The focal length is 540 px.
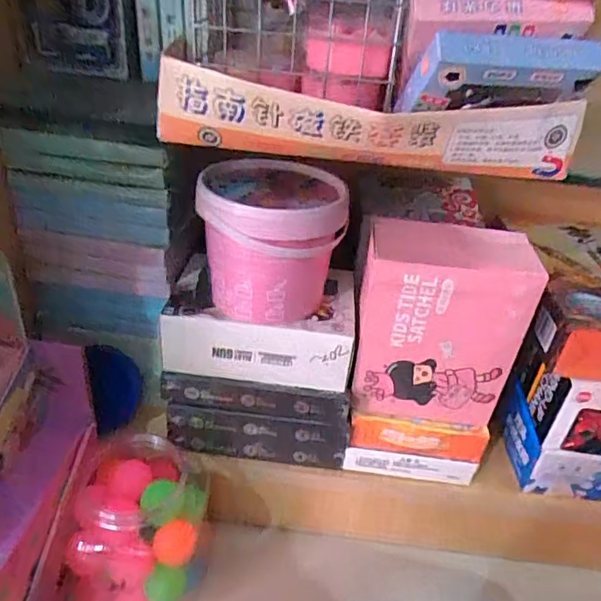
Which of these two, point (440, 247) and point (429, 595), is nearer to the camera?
point (440, 247)

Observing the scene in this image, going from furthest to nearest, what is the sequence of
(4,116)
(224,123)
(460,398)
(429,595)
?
1. (429,595)
2. (460,398)
3. (4,116)
4. (224,123)

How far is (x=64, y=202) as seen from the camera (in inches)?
19.54

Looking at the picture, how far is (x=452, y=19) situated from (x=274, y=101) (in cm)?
10.9

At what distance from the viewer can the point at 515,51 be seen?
11.77 inches

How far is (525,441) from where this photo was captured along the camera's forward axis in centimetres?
56.5

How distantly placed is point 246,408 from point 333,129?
310mm

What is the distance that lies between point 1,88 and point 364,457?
479 mm

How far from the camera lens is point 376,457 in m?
0.567

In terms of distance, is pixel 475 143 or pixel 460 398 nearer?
pixel 475 143

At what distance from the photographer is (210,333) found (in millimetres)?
499

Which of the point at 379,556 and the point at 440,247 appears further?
the point at 379,556

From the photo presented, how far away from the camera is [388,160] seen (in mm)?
354

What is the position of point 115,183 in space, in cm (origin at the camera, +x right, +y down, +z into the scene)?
(-16.8, -10.6, 48.6)

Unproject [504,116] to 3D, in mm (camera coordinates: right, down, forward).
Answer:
(124, -111, 324)

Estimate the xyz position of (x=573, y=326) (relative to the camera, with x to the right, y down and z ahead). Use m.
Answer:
(0.247, 0.023, 0.485)

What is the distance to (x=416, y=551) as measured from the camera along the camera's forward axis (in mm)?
624

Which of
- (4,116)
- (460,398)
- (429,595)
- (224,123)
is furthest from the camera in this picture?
(429,595)

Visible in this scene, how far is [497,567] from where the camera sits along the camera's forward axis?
61.4cm

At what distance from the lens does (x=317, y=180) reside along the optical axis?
507 mm

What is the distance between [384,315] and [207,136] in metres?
0.225

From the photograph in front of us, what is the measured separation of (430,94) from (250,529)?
1.689 ft

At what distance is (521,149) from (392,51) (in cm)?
10.5
